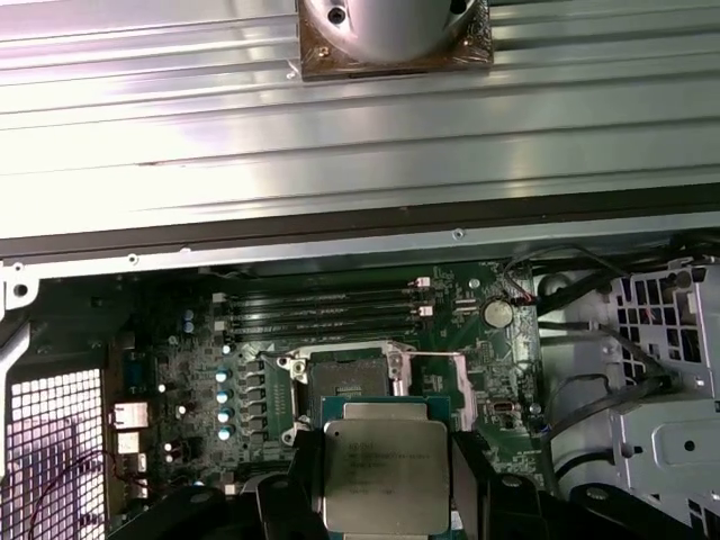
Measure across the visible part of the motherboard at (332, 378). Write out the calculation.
Real size ≈ 30.2 cm
Edges: (127, 386), (540, 371)
Size in pixels = √((540 - 127)² + (386 - 371)²) = 413 px
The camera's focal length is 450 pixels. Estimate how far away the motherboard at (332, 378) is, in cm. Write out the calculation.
Depth = focal length × real size / size in pixels = 450 × 30.2 / 413 = 32.9 cm
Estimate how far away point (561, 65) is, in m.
0.374
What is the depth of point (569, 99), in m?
0.370
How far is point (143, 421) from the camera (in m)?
0.299
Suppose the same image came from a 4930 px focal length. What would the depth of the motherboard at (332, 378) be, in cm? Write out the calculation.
Depth = focal length × real size / size in pixels = 4930 × 30.2 / 413 = 360.5 cm
